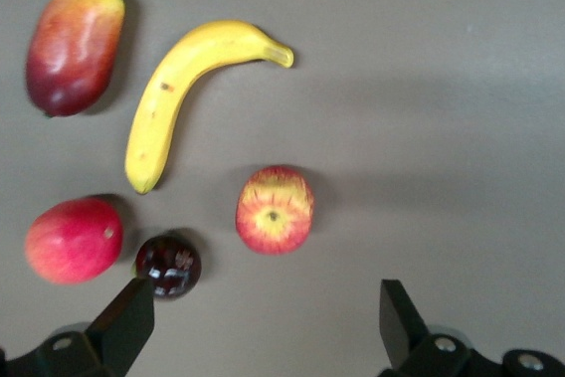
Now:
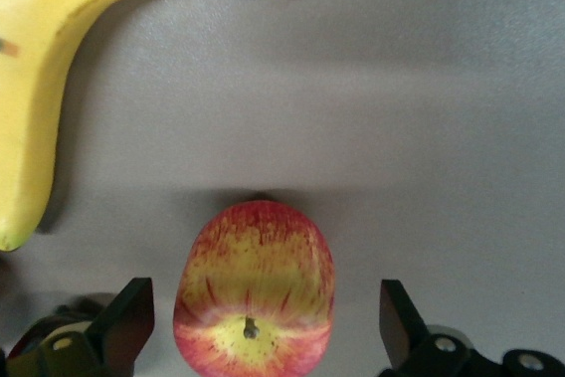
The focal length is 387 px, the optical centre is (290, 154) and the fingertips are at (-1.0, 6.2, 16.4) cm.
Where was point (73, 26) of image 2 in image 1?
[195, 80]
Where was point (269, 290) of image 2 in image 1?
[282, 194]
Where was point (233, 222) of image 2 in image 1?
[264, 173]
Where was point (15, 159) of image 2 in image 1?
[161, 140]
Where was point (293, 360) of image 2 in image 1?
[293, 233]
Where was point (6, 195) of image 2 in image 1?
[153, 159]
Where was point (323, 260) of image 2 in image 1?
[308, 189]
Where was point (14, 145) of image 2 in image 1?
[162, 133]
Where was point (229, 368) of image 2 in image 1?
[262, 238]
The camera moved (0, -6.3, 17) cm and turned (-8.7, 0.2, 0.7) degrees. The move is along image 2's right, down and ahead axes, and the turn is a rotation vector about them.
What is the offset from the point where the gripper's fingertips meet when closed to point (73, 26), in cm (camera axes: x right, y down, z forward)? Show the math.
In image 1: (195, 80)
Lens distortion: small
Corrected for the turn = (195, 80) rotated by (8.7, -0.2, -0.7) degrees = (188, 18)
Disparity in x = 188 - 73 = 115 px
Pixels from centre = 188 - 290 = -102 px
Depth = (focal length × move right - pixels from centre × move ahead) / disparity = (387 × 0 - (-102) × 17) / 115 = (0 - (-1734)) / 115 = 1734 / 115 = 15.1 cm
Right of the camera = (x - centre x) × depth / focal length = (73 - 290) × 15.1 / 387 = -8.5 cm
Down from the camera = (y - centre y) × depth / focal length = (26 - 154) × 15.1 / 387 = -5.0 cm
Offset = (right, down, depth) - fingertips = (-8.5, -5.0, 15.1) - (-1.0, 6.2, 16.4) = (-7.5, -11.2, -1.3) cm
Between the fingers? no
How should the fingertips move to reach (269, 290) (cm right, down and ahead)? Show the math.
In image 1: (282, 194)
Lens distortion: small
Corrected for the turn = (282, 194) rotated by (8.7, -0.2, -0.7) degrees = (281, 135)
Disparity in y = 135 - 290 = -155 px
Pixels from centre = 135 - 154 = -19 px
Depth = (focal length × move down - pixels from centre × move ahead) / disparity = (387 × (-6.3) - (-19) × 17) / (-155) = (-2438.1 - (-323)) / (-155) = -2115.1 / (-155) = 13.6 cm
Right of the camera = (x - centre x) × depth / focal length = (269 - 290) × 13.6 / 387 = -0.7 cm
Down from the camera = (y - centre y) × depth / focal length = (290 - 154) × 13.6 / 387 = 4.8 cm
Offset = (right, down, depth) - fingertips = (-0.7, 4.8, 13.6) - (-1.0, 6.2, 16.4) = (0.3, -1.4, -2.8) cm
Between the fingers? maybe
